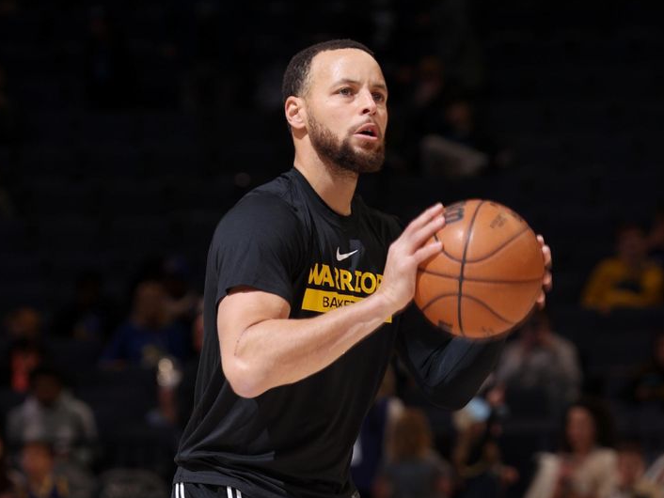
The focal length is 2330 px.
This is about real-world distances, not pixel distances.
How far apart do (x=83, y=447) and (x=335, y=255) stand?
9.71 metres

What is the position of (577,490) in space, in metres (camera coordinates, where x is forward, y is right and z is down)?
(14.61, 1.53, 1.52)

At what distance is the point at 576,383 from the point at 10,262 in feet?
20.1

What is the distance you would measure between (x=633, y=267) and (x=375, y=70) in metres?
13.0

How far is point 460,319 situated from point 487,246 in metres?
0.22

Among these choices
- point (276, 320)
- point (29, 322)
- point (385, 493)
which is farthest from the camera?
point (29, 322)

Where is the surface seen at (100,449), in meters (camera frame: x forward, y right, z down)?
(15.92, -1.58, 1.37)

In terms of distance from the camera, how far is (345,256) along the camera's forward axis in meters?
6.50

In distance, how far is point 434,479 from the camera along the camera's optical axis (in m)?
15.1

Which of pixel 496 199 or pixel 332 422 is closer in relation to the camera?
pixel 332 422

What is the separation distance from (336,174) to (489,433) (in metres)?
8.25

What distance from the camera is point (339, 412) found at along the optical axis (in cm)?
643

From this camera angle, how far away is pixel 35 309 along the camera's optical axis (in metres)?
20.4

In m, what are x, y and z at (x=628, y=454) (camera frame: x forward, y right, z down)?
(14.93, 1.90, 1.32)

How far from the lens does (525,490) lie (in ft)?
49.6

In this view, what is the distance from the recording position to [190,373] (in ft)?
50.9

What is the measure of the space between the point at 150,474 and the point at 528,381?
340cm

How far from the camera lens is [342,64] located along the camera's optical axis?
648cm

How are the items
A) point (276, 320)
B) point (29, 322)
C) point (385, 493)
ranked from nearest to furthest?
point (276, 320), point (385, 493), point (29, 322)

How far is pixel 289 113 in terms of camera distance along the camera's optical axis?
21.8 ft

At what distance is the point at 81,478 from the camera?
51.2 feet

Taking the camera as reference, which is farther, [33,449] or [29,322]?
[29,322]

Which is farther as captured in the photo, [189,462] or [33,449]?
[33,449]
